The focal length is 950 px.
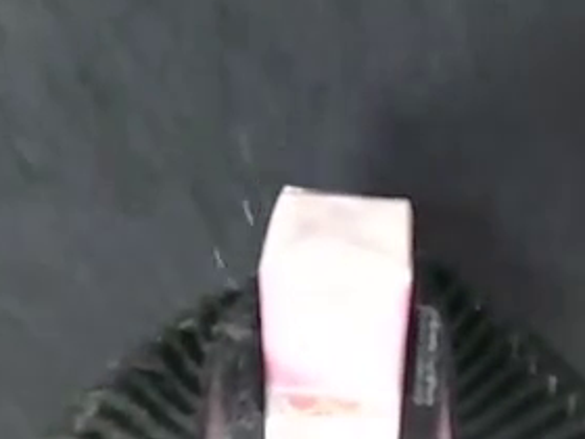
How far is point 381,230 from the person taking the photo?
11.6cm

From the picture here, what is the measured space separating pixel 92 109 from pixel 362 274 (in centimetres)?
4.6

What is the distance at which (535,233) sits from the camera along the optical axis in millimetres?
131

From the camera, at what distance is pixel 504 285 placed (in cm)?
13.7

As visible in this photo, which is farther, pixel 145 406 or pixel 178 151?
pixel 178 151

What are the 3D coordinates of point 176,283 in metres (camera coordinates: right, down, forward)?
(-0.017, 0.010, 0.147)

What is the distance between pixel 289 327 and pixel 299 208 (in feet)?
0.049

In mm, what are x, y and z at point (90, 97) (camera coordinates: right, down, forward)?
(-27, -17, 132)

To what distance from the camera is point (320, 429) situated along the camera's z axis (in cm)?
12.5

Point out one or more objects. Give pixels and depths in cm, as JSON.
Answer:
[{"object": "white-and-pink block", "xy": [333, 394], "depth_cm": 12.1}]

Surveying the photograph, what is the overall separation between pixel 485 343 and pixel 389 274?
0.014m

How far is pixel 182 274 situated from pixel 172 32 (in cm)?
3.9

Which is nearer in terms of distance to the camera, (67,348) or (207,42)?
(207,42)

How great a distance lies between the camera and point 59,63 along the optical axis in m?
0.130

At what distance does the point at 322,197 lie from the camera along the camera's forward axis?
0.402 feet

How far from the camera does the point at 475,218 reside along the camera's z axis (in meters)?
0.132

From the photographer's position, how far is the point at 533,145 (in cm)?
12.4
